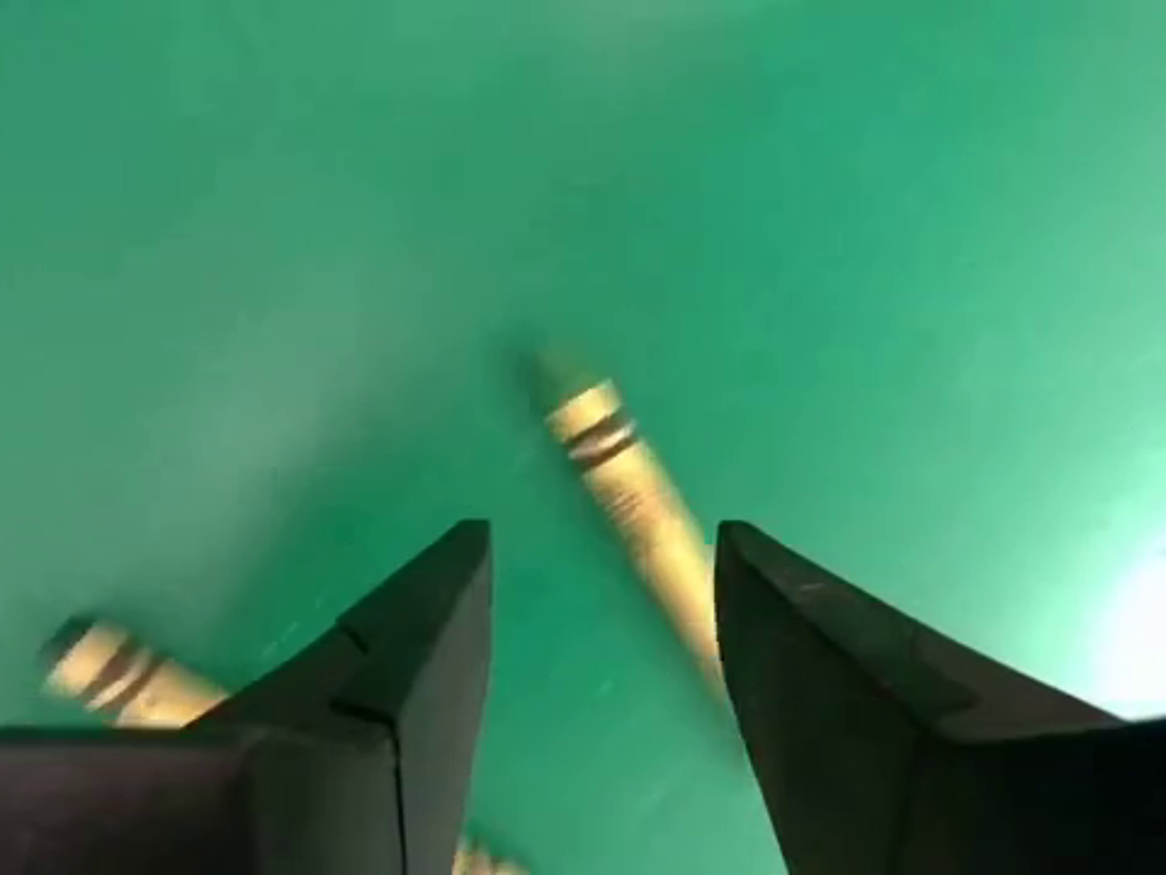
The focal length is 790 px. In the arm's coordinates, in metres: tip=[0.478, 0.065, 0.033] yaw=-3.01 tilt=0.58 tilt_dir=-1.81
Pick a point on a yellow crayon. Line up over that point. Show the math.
Yellow crayon: pixel (635, 514)
Going straight down, the gripper lands at: (566, 567)
Gap right in the image ≈ 0.013 m
Gap up in the image ≈ 0.009 m
Image right, in the arm's axes = (cos(yaw), sin(yaw)) = (cos(-3.01), sin(-3.01)) = (-0.991, -0.131)
Image up, in the arm's axes = (-sin(yaw), cos(yaw)) = (0.131, -0.991)
Move = gap right · image right + gap up · image up = 0.013 · (-0.991, -0.131) + 0.009 · (0.131, -0.991) = (-0.012, -0.011) m
New position = tip + move = (0.478, 0.065) + (-0.012, -0.011) = (0.466, 0.054) m
Length of the move = √((-0.012)² + (-0.011)²) = 0.016 m
Already lined up (within 0.02 m)? 0.016 < 0.02, so yes
